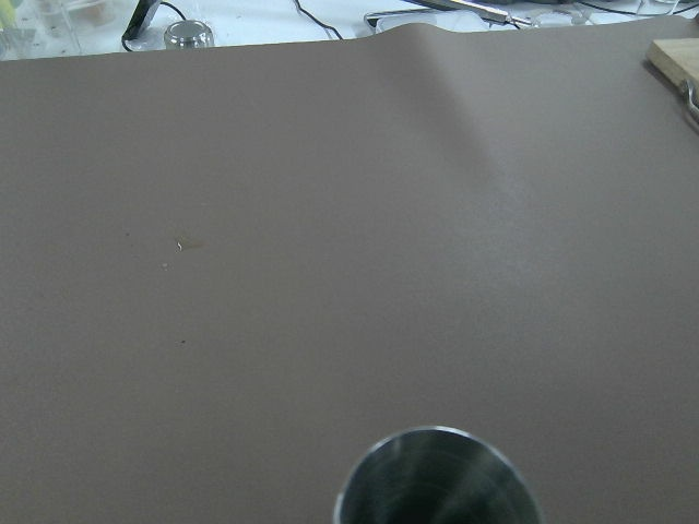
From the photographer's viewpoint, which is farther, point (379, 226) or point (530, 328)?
point (379, 226)

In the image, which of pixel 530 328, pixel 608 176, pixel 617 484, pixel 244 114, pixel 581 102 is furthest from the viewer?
pixel 581 102

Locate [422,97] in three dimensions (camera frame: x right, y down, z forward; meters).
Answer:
(0.061, -0.141, 0.428)

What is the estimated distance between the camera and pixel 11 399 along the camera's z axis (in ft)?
0.809

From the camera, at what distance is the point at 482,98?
0.430 meters

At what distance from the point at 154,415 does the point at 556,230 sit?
0.863ft

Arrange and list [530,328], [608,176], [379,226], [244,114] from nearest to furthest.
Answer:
1. [530,328]
2. [379,226]
3. [608,176]
4. [244,114]

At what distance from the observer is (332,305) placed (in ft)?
0.947

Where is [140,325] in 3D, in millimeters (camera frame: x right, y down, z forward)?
(-114, 33, 276)

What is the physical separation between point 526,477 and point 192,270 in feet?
0.688

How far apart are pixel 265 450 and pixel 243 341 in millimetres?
61

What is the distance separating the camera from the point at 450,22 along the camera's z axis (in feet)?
2.209

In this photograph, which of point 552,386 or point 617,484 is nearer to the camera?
point 617,484

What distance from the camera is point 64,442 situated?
0.234 m

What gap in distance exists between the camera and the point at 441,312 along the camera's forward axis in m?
0.288

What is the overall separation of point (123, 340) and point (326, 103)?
250 mm

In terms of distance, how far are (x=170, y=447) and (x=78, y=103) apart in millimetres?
308

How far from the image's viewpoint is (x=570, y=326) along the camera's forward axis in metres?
0.284

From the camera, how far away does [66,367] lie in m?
0.259

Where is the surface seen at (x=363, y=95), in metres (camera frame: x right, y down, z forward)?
(0.011, -0.143, 0.428)

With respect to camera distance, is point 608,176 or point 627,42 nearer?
point 608,176

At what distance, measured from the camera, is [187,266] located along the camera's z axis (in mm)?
303

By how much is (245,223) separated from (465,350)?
15.9cm
